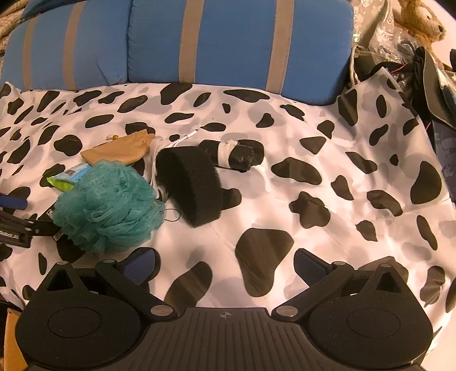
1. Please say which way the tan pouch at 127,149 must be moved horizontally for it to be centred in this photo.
right
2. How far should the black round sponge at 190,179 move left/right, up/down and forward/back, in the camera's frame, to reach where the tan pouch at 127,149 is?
left 122 millimetres / up 59 millimetres / forward 82 millimetres
